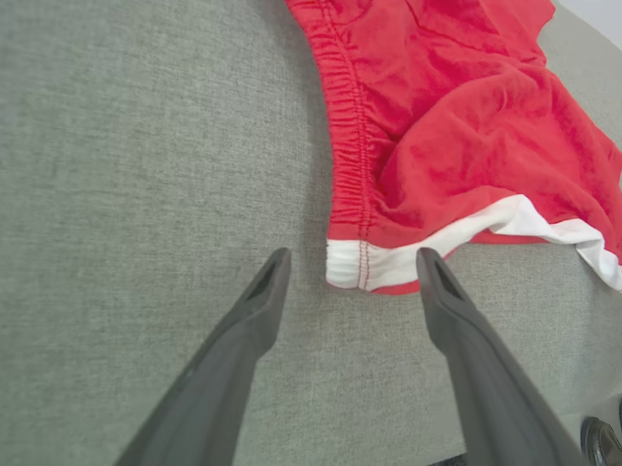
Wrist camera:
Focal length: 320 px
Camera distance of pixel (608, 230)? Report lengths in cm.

19.9 centimetres

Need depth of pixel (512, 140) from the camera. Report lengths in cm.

18.0 centimetres

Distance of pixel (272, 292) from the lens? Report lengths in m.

0.087 metres

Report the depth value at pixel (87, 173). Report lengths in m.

0.113 metres

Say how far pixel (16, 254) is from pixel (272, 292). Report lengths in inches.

3.2 inches

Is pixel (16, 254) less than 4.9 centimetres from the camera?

no

